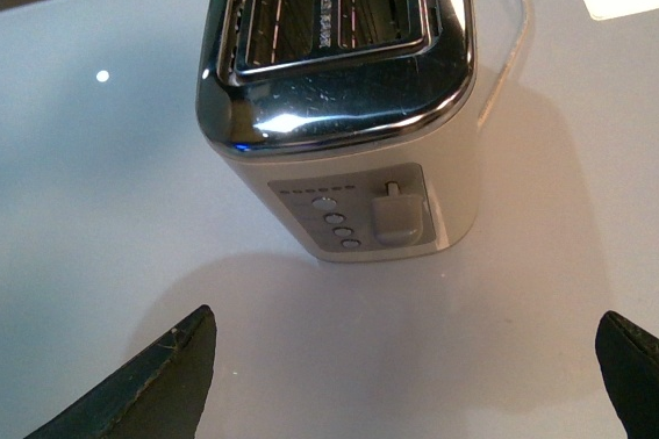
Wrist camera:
**Question:** What's the along-axis gap between the gripper tips and the lever?
**Answer:** 14.6 cm or so.

**Question:** Follow the gripper's pointing line: does it get within 3 cm of the lever? Yes or no?
**Answer:** no

